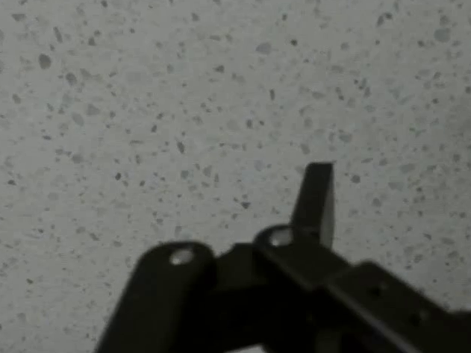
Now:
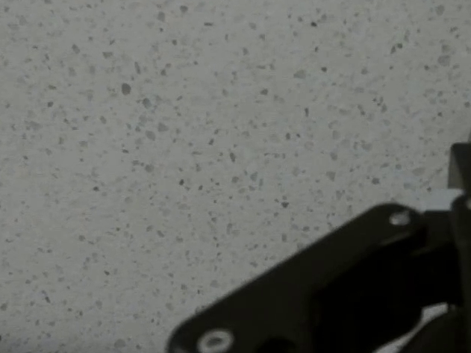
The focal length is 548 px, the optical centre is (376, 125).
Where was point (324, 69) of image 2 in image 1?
[294, 43]
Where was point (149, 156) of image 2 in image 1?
[77, 144]
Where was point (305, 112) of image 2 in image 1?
[270, 94]
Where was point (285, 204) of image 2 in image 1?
[246, 204]
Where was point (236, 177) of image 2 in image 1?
[186, 172]
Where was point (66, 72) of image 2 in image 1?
out of view
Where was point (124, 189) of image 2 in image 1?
[47, 184]
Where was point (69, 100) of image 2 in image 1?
out of view
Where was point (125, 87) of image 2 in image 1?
[44, 59]
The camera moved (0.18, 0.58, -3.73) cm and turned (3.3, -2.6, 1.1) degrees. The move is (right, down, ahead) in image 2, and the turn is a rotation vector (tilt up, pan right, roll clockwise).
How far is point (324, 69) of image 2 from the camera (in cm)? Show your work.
Match in image 1: (294, 43)
Lens distortion: small
With the camera's turn undone = (294, 43) rotated by (-3.3, 2.6, -1.1) degrees = (319, 77)
Shift in y = 77 - 69 = 8 px, too small to triangulate
Depth by eye ~ 20.5 cm
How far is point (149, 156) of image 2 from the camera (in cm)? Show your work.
Match in image 1: (77, 144)
Lens distortion: small
With the camera's turn undone = (77, 144) rotated by (-3.3, 2.6, -1.1) degrees = (108, 180)
Shift in x = 108 - 149 = -41 px
Pixels from centre = 108 - 376 = -268 px
Depth = (focal length * move right - pixels from centre * move ahead) / shift = (548 * 0.18 - (-268) * (-3.73)) / (-41) = (98.64 - 999.64) / (-41) = -901 / (-41) = 22.0 cm
